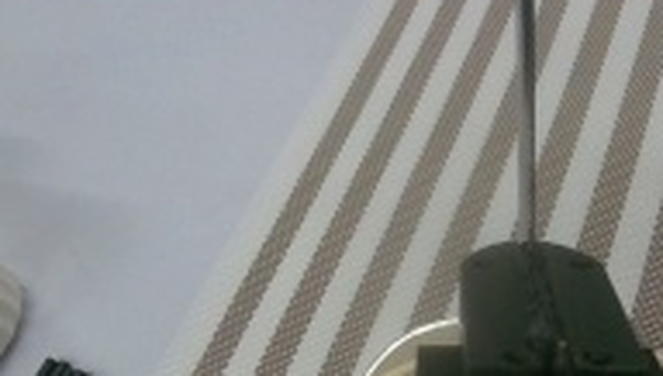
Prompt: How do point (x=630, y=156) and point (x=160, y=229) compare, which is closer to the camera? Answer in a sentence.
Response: Point (x=630, y=156) is closer.

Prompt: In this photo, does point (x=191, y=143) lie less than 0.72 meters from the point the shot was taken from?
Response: yes

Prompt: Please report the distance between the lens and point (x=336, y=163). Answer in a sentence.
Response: Point (x=336, y=163) sits about 0.297 meters away.

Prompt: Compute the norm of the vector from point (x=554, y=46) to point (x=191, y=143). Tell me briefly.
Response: Roughly 0.157 meters.

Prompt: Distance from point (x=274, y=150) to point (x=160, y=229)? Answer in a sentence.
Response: They're about 0.055 meters apart.

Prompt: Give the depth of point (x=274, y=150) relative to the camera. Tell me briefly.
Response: Roughly 0.314 meters.

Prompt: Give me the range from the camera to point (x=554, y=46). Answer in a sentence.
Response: The camera is 0.293 meters from point (x=554, y=46).

